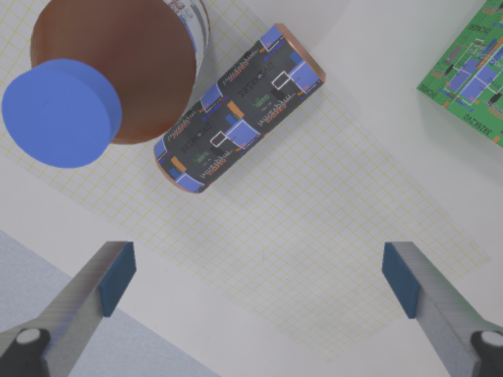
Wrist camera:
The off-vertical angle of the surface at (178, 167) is 74°.
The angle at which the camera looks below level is 60°.
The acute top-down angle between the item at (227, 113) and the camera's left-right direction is 44°.
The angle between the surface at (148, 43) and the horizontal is 63°.
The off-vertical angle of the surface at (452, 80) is 0°.
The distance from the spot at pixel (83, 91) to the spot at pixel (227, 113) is 16.0 cm.
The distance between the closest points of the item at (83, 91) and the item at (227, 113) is 1.7 cm.
